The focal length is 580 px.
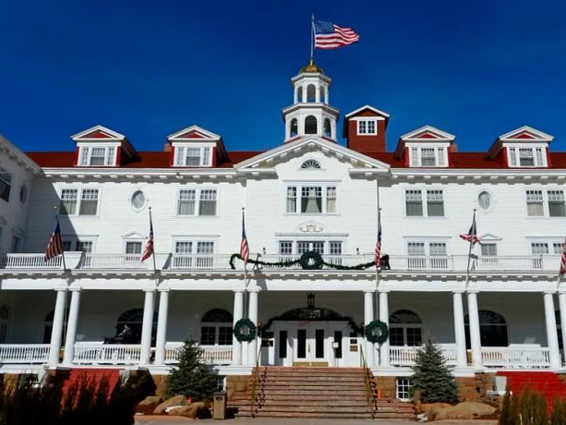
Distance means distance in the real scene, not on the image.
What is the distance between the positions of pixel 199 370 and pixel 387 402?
27.2ft

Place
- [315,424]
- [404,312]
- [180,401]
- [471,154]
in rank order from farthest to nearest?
[471,154]
[404,312]
[180,401]
[315,424]

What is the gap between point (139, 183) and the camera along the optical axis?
34190 mm

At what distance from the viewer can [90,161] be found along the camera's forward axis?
35.1 m

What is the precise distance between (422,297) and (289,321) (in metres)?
7.46

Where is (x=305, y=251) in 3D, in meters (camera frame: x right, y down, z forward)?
(1.18, 2.08, 30.54)

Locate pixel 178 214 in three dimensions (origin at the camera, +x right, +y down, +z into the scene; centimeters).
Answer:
(-606, 13, 3363)

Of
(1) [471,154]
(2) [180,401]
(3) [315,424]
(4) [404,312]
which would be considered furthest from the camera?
(1) [471,154]

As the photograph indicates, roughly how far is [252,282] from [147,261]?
5568 millimetres

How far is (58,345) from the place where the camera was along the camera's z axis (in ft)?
91.2

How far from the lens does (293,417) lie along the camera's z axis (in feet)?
73.8

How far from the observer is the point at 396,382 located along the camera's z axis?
2660 centimetres

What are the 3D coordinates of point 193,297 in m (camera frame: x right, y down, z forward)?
(-4.98, 4.70, 32.20)

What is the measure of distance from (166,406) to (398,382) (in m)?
11.0

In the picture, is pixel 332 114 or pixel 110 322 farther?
pixel 332 114

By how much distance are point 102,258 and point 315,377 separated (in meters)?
13.2

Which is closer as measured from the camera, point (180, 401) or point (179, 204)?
point (180, 401)

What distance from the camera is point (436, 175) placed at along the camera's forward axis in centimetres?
3298

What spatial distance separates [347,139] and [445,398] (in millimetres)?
20804

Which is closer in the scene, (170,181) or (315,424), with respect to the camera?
(315,424)

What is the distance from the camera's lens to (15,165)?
105 ft

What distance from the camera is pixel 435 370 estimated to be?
2534 centimetres

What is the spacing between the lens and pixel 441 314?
31.4m
